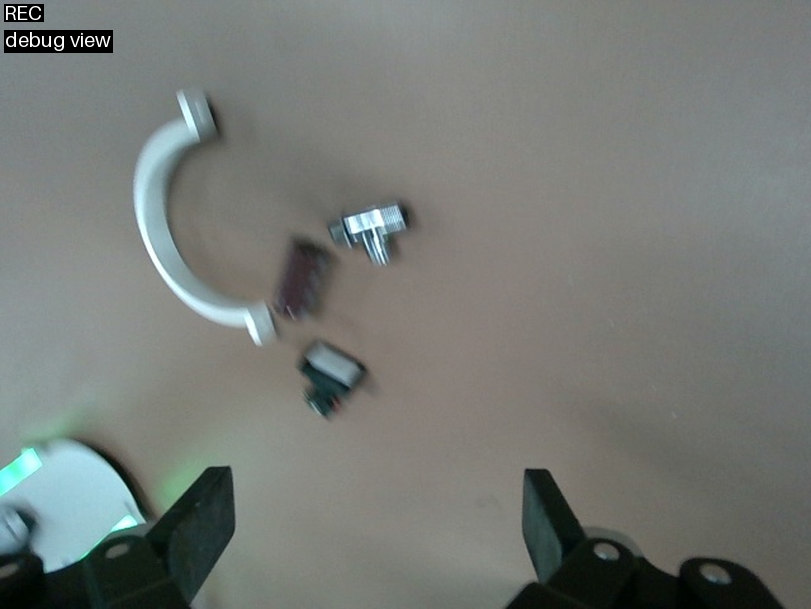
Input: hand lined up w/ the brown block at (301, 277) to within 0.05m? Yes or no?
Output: No.
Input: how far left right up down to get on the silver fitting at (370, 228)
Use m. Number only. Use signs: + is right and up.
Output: -0.018, 0.103
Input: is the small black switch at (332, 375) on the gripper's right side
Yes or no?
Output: No.
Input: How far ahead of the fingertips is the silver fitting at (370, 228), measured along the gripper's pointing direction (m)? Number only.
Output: 0.201
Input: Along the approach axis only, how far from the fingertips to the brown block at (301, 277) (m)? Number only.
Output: 0.226
